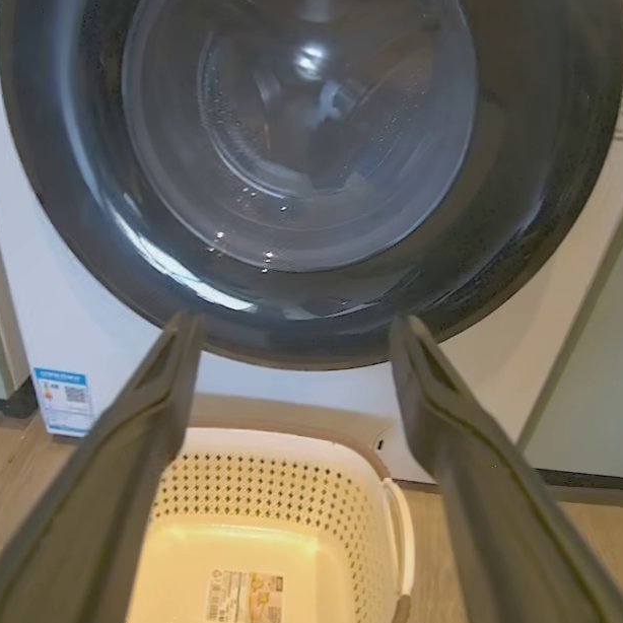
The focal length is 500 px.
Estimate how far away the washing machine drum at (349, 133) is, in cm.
39.8
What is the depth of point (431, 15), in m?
0.373
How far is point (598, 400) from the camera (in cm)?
54.9
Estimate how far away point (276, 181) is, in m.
0.472
